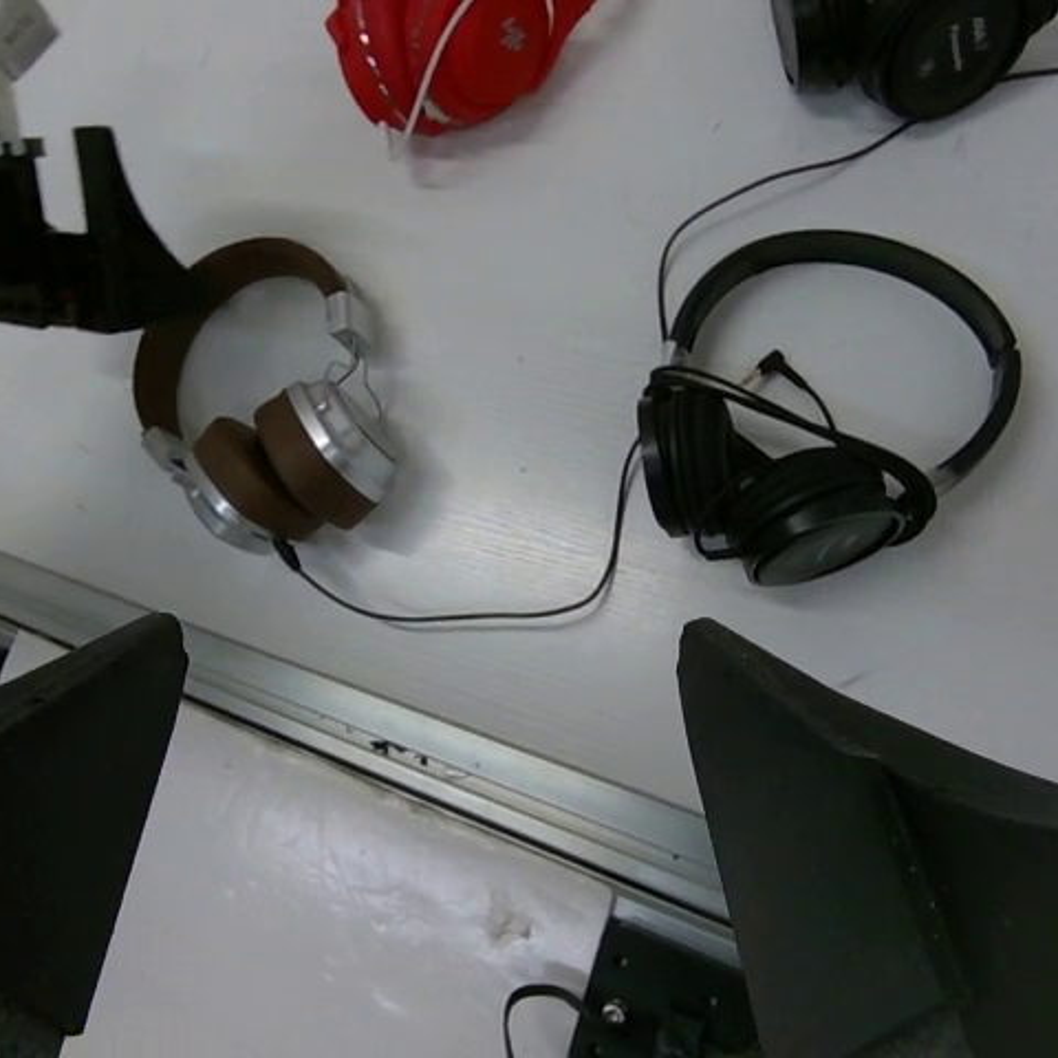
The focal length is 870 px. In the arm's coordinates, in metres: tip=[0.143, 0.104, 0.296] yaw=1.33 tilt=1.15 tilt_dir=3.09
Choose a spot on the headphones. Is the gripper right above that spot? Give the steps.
Headphones: at (267, 430)
Where the gripper would land: (689, 695)
Error right in the image ≈ -0.190 m
Error up in the image ≈ 0.131 m
Image right, in the arm's axes = (cos(yaw), sin(yaw)) = (cos(1.33), sin(1.33)) = (0.238, 0.971)
Image up, in the arm's axes = (-sin(yaw), cos(yaw)) = (-0.971, 0.238)
Move = error right × image right + error up × image up = -0.190 × (0.238, 0.971) + 0.131 × (-0.971, 0.238) = (-0.172, -0.153) m
New position = tip + move = (0.143, 0.104) + (-0.172, -0.153) = (-0.029, -0.049) m
Distance to move = √((-0.172)² + (-0.153)²) = 0.230 m
Lined up (within 0.02 m)? 0.230 ≥ 0.02, so no
